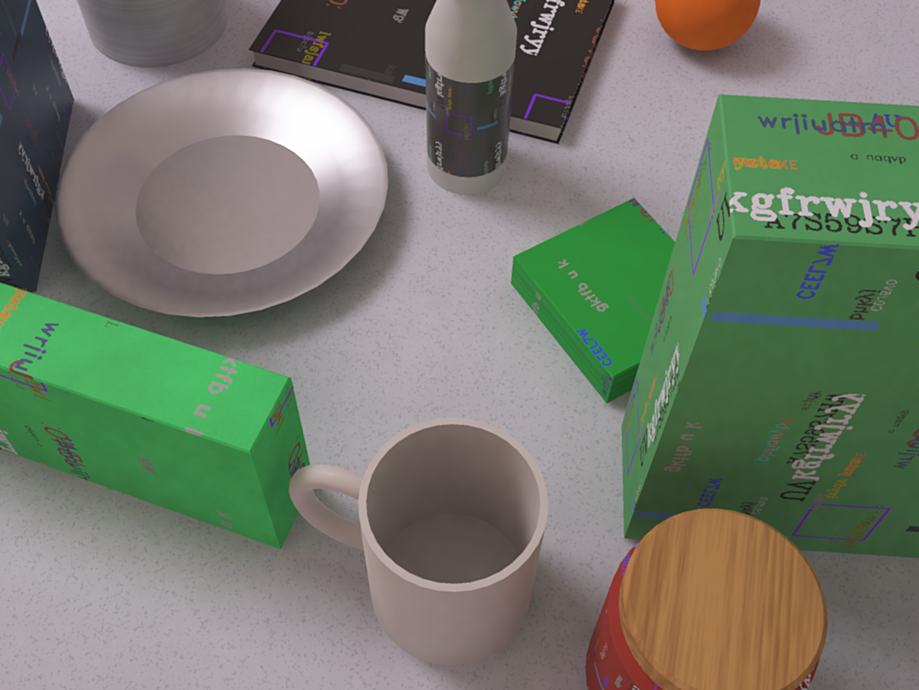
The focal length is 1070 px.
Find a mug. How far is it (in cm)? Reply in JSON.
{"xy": [441, 532], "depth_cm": 49.4}
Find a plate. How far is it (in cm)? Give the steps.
Position in the image: (221, 192)
Endpoints: (55, 200), (387, 185)
Size in pixels = √((387 − 55)² + (200 − 185)²) = 332 px
Physical size ≈ 18.1 cm
Distance = focal length × physical size / size in pixels = 1070 × 18.1 / 332 = 58.3 cm
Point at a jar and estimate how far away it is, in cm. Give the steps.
Position in the image: (710, 610)
Endpoints: (605, 599), (824, 599)
Size in pixels = 824 − 605 = 219 px
Physical size ≈ 7.8 cm
Distance = focal length × physical size / size in pixels = 1070 × 7.8 / 219 = 38.1 cm
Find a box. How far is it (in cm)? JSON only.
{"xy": [599, 291], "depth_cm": 54.5}
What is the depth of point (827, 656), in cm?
46.9
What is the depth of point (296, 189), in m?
0.61
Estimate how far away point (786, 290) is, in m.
0.33
